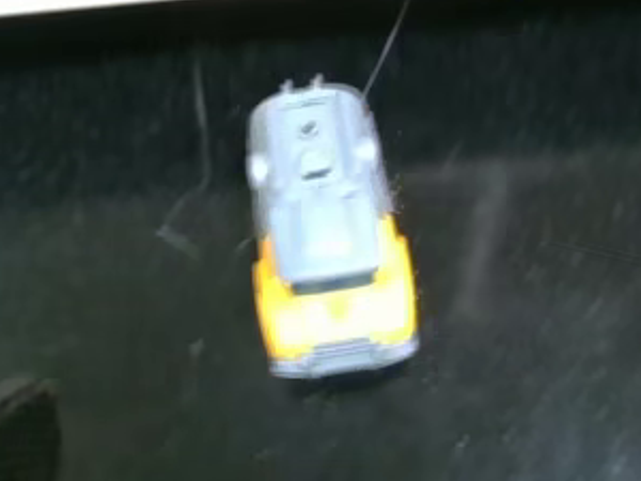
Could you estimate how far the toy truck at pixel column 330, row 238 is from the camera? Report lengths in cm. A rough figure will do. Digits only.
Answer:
24
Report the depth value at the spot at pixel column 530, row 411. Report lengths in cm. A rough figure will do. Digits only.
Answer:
28
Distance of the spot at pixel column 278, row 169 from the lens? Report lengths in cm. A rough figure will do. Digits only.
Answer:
26
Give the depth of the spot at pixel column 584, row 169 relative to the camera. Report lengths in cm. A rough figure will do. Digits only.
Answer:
32
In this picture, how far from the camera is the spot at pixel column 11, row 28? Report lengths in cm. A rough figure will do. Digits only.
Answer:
40
